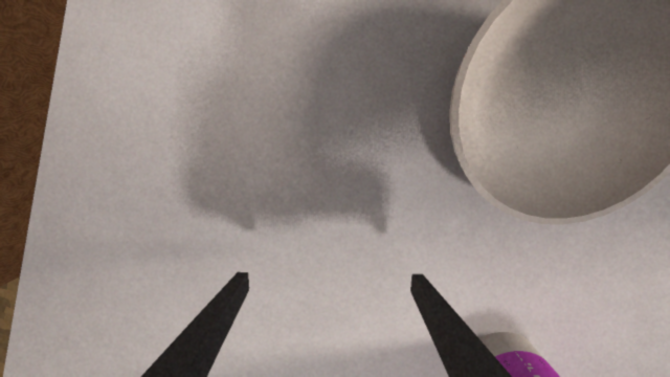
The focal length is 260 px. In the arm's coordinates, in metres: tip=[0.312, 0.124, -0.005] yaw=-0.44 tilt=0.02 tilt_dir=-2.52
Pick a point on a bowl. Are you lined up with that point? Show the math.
Bowl: pixel (565, 107)
Where the gripper would land: (331, 239)
Gap right in the picture ≈ 0.120 m
Gap up in the picture ≈ 0.080 m
Picture right, in the arm's axes = (cos(yaw), sin(yaw)) = (cos(-0.44), sin(-0.44)) = (0.905, -0.426)
Picture up, in the arm's axes = (-sin(yaw), cos(yaw)) = (0.426, 0.905)
Move = gap right × picture right + gap up × picture up = 0.120 × (0.905, -0.426) + 0.080 × (0.426, 0.905) = (0.143, 0.021) m
Goal = tip + move = (0.312, 0.124) + (0.143, 0.021) = (0.455, 0.145) m
Length of the move = √(0.143² + 0.021²) = 0.145 m
Lined up (within 0.02 m)? 0.145 ≥ 0.02, so no
